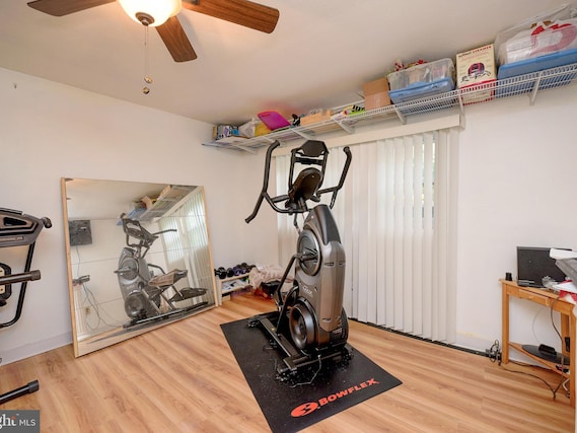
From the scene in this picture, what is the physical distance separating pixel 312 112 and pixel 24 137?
8.94 ft

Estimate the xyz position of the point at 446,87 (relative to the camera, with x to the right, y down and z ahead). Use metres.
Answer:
(1.22, -0.99, 1.91)

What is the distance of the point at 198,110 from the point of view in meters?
3.16

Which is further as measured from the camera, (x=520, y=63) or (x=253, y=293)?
(x=253, y=293)

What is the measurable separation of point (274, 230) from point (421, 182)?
210 centimetres

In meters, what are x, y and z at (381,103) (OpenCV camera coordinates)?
(0.84, -1.01, 2.25)

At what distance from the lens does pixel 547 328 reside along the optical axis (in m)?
1.88

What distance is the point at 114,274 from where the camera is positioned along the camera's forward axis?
8.75ft

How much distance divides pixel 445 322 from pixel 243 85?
2937 mm

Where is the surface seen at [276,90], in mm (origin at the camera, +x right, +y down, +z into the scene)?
(-120, -1301, 2620)

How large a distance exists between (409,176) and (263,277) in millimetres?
2207

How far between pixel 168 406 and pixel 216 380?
0.33 meters

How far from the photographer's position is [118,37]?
182 centimetres

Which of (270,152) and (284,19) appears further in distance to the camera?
(270,152)

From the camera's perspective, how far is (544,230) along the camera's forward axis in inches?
73.2

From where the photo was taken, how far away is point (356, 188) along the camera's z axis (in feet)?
9.11

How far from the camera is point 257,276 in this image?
138 inches

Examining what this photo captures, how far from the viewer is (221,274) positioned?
350 centimetres

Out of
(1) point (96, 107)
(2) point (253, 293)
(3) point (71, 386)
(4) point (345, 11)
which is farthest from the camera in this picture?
(2) point (253, 293)

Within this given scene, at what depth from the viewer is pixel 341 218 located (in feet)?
9.50

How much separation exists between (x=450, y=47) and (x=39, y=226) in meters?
3.42

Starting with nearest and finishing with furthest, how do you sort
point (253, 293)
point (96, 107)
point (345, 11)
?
point (345, 11) → point (96, 107) → point (253, 293)

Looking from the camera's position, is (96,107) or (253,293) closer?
(96,107)
